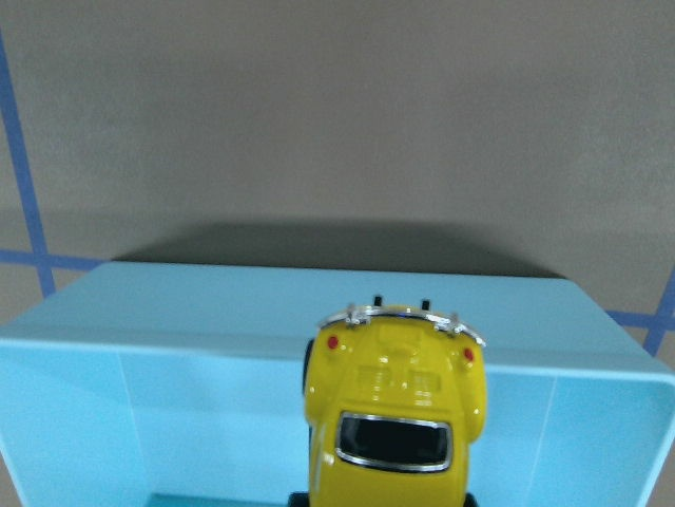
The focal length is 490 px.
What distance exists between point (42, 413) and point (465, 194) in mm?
267

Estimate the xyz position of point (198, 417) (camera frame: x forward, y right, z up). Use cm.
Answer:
(36.0, -10.3, -12.3)

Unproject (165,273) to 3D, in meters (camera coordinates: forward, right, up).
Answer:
(0.296, -0.105, -0.013)

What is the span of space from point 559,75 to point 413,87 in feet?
0.239

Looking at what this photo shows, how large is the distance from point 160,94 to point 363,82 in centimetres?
11.2

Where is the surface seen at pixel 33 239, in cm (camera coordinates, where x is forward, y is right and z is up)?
(31.7, -19.9, 0.8)

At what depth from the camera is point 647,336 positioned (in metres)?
0.300

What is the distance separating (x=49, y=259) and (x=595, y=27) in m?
0.347

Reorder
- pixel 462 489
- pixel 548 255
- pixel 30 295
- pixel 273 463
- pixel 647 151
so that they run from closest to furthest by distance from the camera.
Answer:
1. pixel 462 489
2. pixel 647 151
3. pixel 548 255
4. pixel 30 295
5. pixel 273 463

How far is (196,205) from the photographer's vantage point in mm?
296

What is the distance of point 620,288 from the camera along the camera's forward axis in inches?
11.39

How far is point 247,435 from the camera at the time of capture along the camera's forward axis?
14.31 inches

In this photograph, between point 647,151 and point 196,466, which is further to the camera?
point 196,466

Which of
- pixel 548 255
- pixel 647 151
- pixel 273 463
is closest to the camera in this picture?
pixel 647 151

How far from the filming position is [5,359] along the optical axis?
241 mm

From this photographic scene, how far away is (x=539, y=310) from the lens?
0.838ft

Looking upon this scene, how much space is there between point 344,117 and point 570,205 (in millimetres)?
135

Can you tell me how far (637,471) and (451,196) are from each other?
16.3 centimetres

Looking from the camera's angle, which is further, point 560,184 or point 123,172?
point 123,172

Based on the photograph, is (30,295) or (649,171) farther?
(30,295)

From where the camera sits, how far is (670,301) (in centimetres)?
28.9

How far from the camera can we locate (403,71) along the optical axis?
0.252 meters

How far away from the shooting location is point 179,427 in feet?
1.202
